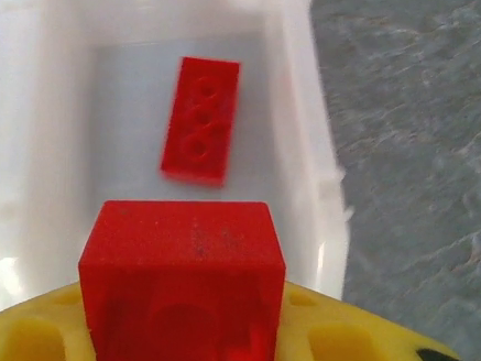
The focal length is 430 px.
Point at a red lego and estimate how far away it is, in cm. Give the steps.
Position in the image: (182, 276)
Endpoints: (84, 304), (280, 304)
Span in the image = 280 − 84 = 196 px
Real span ≈ 3.1 cm
Distance = focal length × real span / span in the image = 430 × 3.1 / 196 = 6.8 cm
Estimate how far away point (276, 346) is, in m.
0.065
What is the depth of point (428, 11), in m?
0.251
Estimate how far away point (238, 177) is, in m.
0.226
